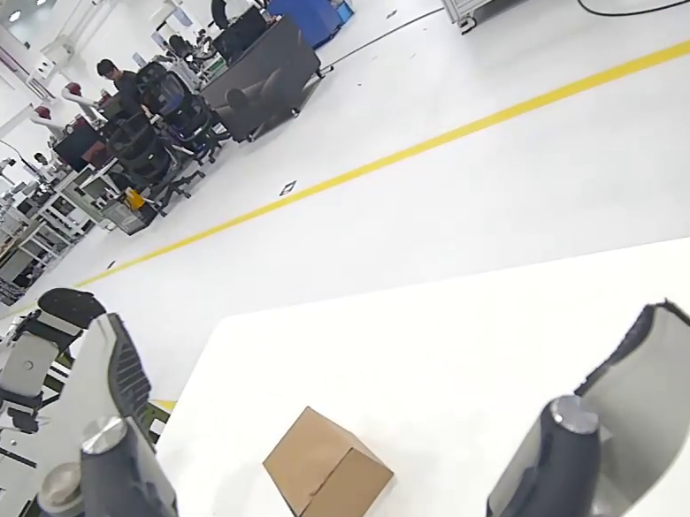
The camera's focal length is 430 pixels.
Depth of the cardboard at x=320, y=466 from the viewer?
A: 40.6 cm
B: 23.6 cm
A: 40.6 cm
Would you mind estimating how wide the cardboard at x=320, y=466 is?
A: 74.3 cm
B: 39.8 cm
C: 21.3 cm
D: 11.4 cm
D: 11.4 cm
